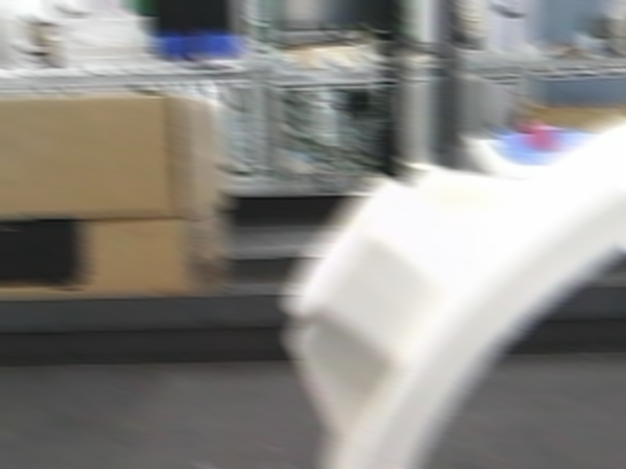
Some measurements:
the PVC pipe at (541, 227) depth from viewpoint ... 0.080 meters
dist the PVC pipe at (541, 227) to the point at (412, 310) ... 0.013 meters
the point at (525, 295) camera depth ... 0.078 meters
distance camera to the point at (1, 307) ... 1.059 meters
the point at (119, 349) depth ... 1.068 meters
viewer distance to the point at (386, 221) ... 0.090 meters
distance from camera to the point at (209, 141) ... 1.137 meters
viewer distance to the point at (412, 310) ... 0.084 meters
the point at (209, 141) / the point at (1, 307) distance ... 0.288 meters
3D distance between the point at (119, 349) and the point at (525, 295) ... 1.022 meters
